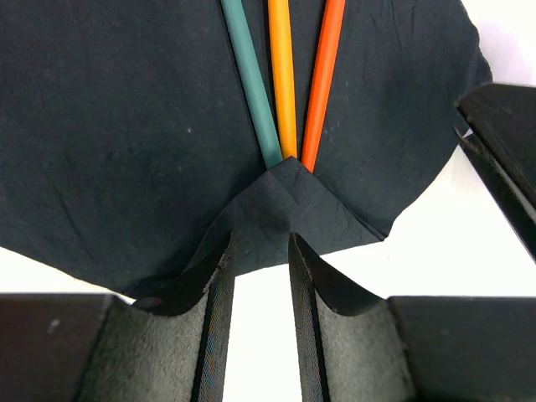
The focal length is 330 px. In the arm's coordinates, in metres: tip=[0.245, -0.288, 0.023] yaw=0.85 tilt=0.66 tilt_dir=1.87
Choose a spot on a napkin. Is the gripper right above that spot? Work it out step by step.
Napkin: at (289, 202)
Going straight down, the gripper lands at: (254, 235)
Error right in the image ≈ 0.016 m
Error up in the image ≈ 0.017 m
Image right, in the arm's axes = (cos(yaw), sin(yaw)) = (cos(0.85), sin(0.85)) = (0.660, 0.751)
Image up, in the arm's axes = (-sin(yaw), cos(yaw)) = (-0.751, 0.660)
Move = error right * image right + error up * image up = 0.016 * (0.660, 0.751) + 0.017 * (-0.751, 0.660) = (-0.002, 0.023) m
Goal = tip + move = (0.245, -0.288) + (-0.002, 0.023) = (0.243, -0.265) m
Length of the move = sqrt((-0.002)^2 + 0.023^2) = 0.023 m
Lined up (within 0.02 m)? 0.023 >= 0.02, so no
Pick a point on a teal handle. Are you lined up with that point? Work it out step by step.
Teal handle: at (252, 84)
Going straight down, the gripper lands at: (254, 235)
Error right in the image ≈ -0.003 m
Error up in the image ≈ 0.068 m
Image right, in the arm's axes = (cos(yaw), sin(yaw)) = (cos(0.85), sin(0.85)) = (0.660, 0.751)
Image up, in the arm's axes = (-sin(yaw), cos(yaw)) = (-0.751, 0.660)
Move = error right * image right + error up * image up = -0.003 * (0.660, 0.751) + 0.068 * (-0.751, 0.660) = (-0.053, 0.043) m
Goal = tip + move = (0.245, -0.288) + (-0.053, 0.043) = (0.192, -0.245) m
Length of the move = sqrt((-0.053)^2 + 0.043^2) = 0.068 m
Lined up (within 0.02 m)? 0.068 >= 0.02, so no
